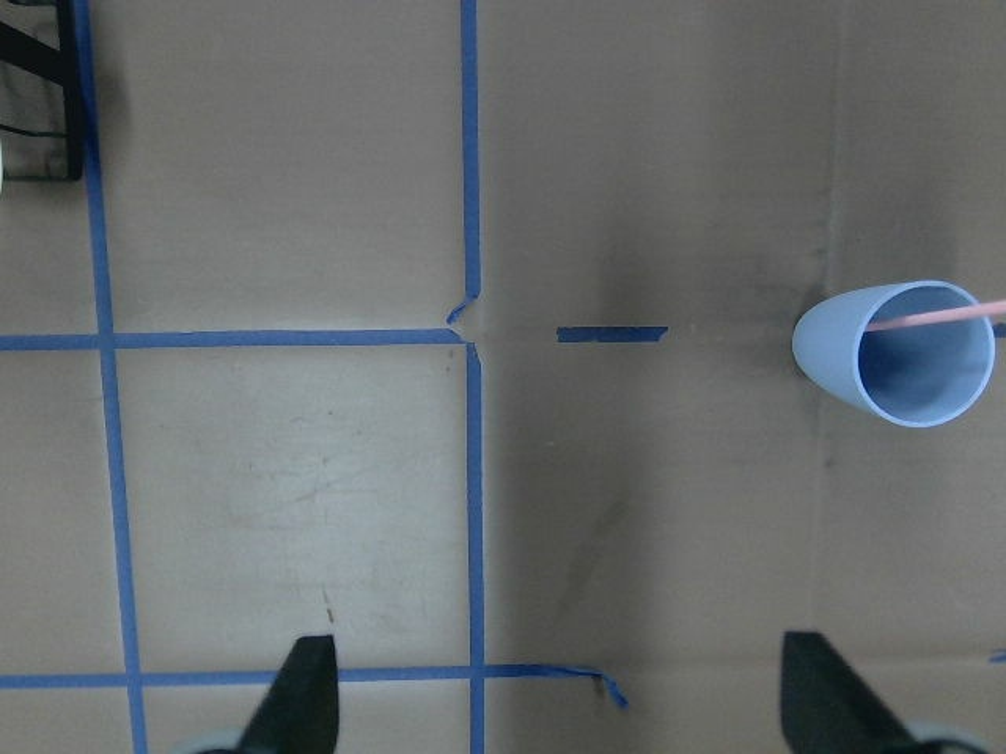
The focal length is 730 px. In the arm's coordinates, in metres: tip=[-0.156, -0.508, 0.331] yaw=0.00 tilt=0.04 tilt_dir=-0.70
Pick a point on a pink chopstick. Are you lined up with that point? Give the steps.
Pink chopstick: pixel (965, 310)
Going straight down, the gripper lands at: (510, 400)
Error right in the picture ≈ 0.238 m
Error up in the picture ≈ 0.063 m
Picture right, in the arm's axes = (cos(yaw), sin(yaw)) = (cos(0.00), sin(0.00)) = (1.000, 0.000)
Picture up, in the arm's axes = (-sin(yaw), cos(yaw)) = (0.000, 1.000)
Move = error right * picture right + error up * picture up = 0.238 * (1.000, 0.000) + 0.063 * (0.000, 1.000) = (0.238, 0.063) m
Goal = tip + move = (-0.156, -0.508) + (0.238, 0.063) = (0.082, -0.445) m
Distance to move = sqrt(0.238^2 + 0.063^2) = 0.246 m
Lined up (within 0.02 m)? 0.246 >= 0.02, so no
